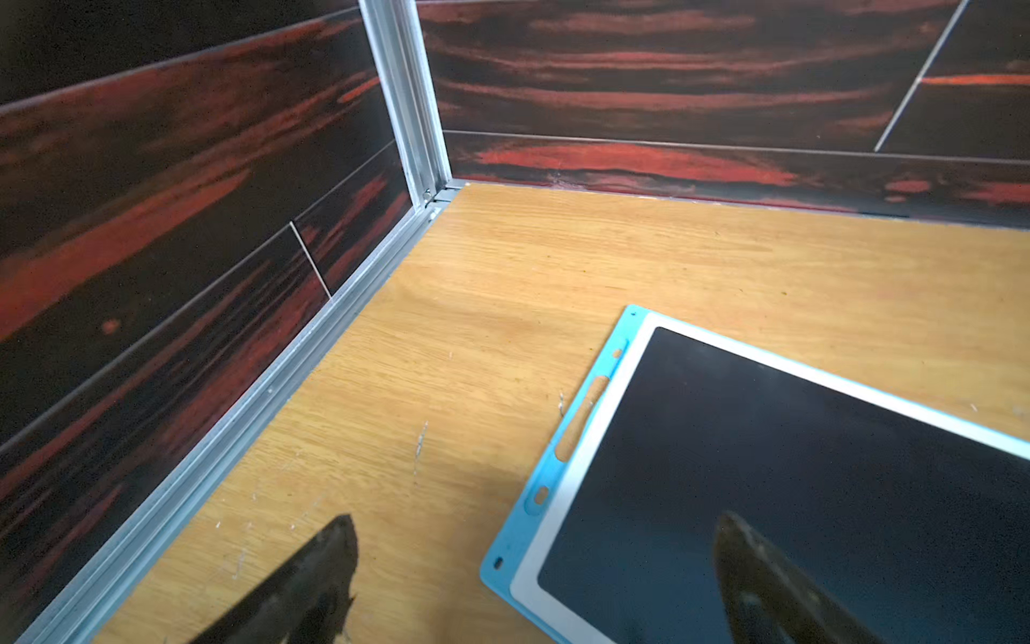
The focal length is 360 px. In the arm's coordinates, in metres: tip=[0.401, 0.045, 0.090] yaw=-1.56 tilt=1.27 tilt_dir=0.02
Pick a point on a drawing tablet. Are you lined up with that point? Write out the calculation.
Drawing tablet: at (763, 502)
Where the gripper would land, going straight down: (534, 605)
Error right in the picture: about 0.113 m
Error up in the picture: about 0.037 m
Picture right, in the arm's axes = (cos(yaw), sin(yaw)) = (cos(-1.56), sin(-1.56)) = (0.011, -1.000)
Picture up, in the arm's axes = (-sin(yaw), cos(yaw)) = (1.000, 0.011)
Move = error right * picture right + error up * picture up = 0.113 * (0.011, -1.000) + 0.037 * (1.000, 0.011) = (0.038, -0.113) m
Goal = tip + move = (0.401, 0.045) + (0.038, -0.113) = (0.439, -0.068) m
Length of the move = sqrt(0.038^2 + (-0.113)^2) = 0.119 m
Lined up (within 0.02 m)? 0.119 >= 0.02, so no
